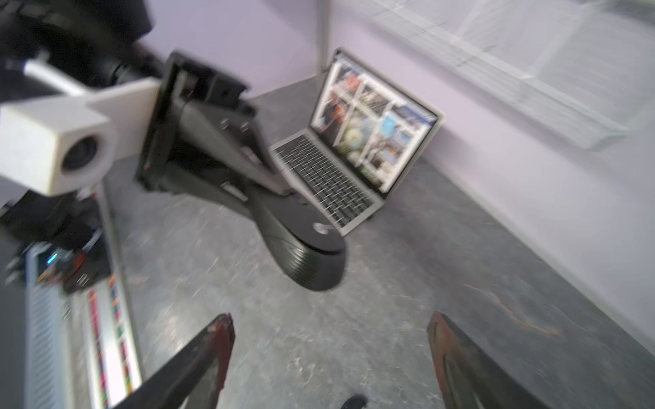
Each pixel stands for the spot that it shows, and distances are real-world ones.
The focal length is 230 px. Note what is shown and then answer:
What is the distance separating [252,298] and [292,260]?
330mm

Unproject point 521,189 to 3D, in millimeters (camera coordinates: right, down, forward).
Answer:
(407, -19, 486)

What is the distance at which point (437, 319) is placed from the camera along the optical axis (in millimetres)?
93

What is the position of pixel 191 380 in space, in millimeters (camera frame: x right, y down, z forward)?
(-42, 52, 70)

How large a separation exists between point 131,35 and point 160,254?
40.4cm

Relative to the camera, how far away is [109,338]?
366mm

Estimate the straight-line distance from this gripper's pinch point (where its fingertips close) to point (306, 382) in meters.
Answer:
0.34

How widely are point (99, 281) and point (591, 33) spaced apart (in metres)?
0.86

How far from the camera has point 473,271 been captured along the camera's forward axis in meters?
0.46

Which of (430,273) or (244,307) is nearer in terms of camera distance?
(244,307)

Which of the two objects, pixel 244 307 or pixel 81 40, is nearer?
pixel 81 40

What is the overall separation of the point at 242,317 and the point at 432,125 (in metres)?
0.46

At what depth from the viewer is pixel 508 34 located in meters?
0.40

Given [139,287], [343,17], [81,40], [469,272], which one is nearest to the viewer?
[81,40]

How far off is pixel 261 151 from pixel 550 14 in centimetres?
48.2

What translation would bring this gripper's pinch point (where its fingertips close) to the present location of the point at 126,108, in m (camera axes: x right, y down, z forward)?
(-0.111, -0.096, 0.029)

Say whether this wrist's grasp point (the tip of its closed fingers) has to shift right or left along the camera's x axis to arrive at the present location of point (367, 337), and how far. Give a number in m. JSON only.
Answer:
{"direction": "right", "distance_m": 0.065}

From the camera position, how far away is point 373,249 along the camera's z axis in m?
0.47

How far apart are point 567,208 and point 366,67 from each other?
1.513 ft

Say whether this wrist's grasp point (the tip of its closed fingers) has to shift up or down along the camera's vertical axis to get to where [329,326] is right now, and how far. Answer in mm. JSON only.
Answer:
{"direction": "down", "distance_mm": 154}

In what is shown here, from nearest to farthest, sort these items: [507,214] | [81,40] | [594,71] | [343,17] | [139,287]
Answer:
[81,40]
[594,71]
[139,287]
[507,214]
[343,17]

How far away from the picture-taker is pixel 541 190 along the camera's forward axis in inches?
17.91

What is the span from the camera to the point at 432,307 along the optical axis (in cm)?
42.1

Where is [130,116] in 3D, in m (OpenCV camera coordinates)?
(-0.112, -0.043, 0.128)

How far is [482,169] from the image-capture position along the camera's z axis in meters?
0.54

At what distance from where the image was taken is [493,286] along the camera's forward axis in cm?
44.9
